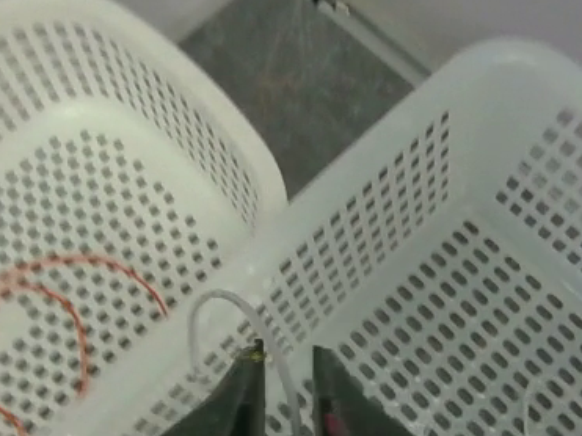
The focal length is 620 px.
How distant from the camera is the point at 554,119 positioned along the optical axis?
11.74 inches

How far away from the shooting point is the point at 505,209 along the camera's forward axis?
354 mm

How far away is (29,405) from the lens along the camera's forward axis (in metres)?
0.349

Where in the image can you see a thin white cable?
[220, 294]

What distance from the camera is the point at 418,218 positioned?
0.350m

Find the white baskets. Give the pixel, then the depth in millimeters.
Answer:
[269,237], 266 millimeters

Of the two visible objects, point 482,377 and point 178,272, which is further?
point 178,272

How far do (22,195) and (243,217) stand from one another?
150 mm

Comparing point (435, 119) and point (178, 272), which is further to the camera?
point (178, 272)

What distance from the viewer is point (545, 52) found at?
0.289m

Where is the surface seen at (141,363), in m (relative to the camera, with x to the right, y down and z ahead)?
(-0.061, 0.060, 0.249)

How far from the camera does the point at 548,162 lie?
1.036ft

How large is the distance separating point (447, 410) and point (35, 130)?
31.3cm

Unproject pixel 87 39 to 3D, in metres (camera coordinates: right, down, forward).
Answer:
(-0.119, -0.103, 0.369)

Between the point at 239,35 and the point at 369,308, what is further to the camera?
the point at 239,35

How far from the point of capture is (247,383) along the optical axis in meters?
0.115

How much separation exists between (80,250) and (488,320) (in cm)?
25.0

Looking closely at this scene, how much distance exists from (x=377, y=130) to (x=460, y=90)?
46 mm

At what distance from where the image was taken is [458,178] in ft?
1.150
